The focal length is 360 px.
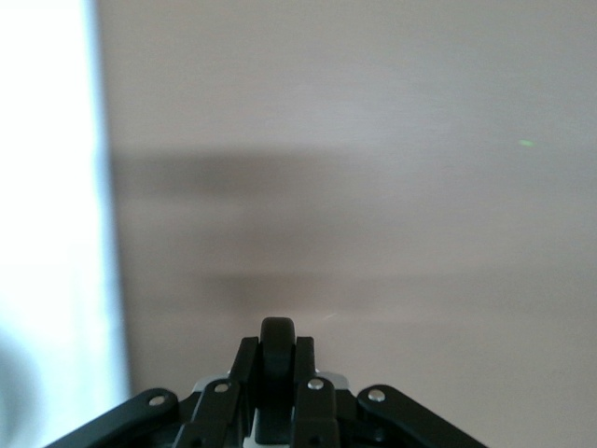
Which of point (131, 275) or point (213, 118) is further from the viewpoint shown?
point (131, 275)

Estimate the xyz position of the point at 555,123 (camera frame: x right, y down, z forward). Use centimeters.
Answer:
(16.9, -6.8, 23.8)

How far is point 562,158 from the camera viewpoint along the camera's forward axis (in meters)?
0.242

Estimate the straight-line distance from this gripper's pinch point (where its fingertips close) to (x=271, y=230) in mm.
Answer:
109

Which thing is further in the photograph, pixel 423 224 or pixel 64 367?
pixel 64 367

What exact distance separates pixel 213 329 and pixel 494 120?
0.814ft

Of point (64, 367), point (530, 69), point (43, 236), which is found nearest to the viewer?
point (530, 69)

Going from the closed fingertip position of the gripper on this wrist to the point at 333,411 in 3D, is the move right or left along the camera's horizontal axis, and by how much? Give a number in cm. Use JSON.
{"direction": "right", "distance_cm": 2.0}

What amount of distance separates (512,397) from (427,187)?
182 mm

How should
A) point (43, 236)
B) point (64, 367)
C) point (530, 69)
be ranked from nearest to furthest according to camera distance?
point (530, 69), point (43, 236), point (64, 367)

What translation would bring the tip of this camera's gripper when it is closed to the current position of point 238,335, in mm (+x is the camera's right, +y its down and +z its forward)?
(-37, 24, 110)

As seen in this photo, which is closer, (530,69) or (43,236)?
(530,69)

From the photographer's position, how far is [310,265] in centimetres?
26.1

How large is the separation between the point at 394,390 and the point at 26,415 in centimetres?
32.6

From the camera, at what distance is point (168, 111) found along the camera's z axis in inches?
9.48

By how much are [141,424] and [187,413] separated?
0.015 meters

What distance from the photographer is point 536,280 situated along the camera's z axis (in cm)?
26.0

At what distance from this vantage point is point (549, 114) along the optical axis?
23.7cm

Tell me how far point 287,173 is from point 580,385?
0.910 feet

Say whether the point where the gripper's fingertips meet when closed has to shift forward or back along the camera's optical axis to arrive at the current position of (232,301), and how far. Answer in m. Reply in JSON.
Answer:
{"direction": "forward", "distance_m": 0.104}

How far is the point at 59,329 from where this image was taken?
274 mm

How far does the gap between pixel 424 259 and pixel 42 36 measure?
29.7 centimetres

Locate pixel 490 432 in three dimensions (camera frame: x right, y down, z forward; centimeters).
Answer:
(15.2, 16.6, 28.7)

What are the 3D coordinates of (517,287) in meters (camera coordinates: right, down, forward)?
(0.158, 0.046, 0.262)

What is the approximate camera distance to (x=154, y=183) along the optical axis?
0.824ft

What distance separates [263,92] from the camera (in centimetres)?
23.7

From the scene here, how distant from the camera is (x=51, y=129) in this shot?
0.801ft
